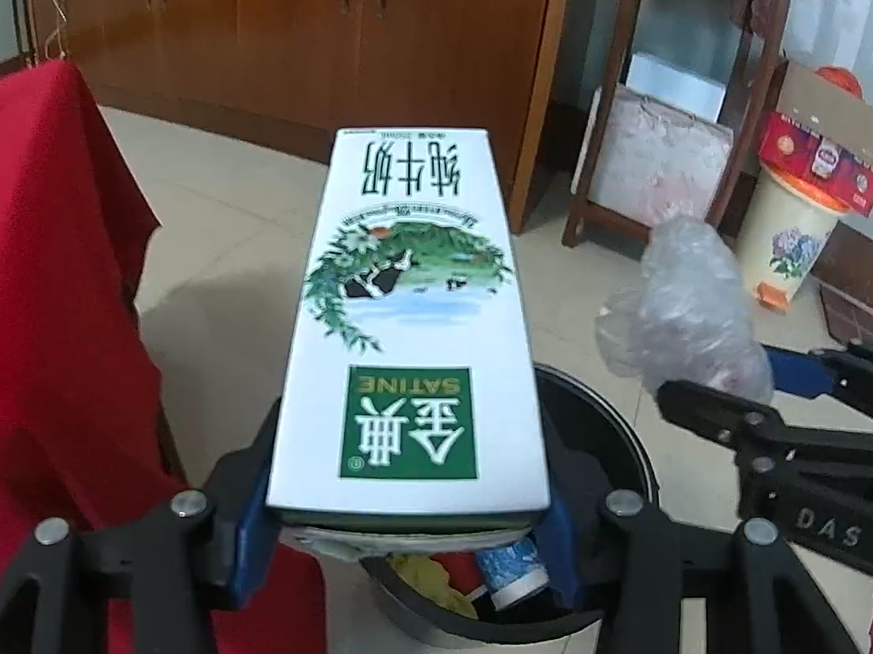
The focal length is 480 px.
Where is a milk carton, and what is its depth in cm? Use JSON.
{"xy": [410, 317], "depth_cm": 10.8}
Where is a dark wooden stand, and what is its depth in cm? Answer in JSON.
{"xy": [695, 63], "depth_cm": 94.5}
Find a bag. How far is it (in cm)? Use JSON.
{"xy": [687, 317], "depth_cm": 15.4}
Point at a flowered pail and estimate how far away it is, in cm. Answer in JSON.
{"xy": [790, 242], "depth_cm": 80.8}
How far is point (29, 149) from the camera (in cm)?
22.0
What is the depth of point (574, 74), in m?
1.006
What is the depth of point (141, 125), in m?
1.396
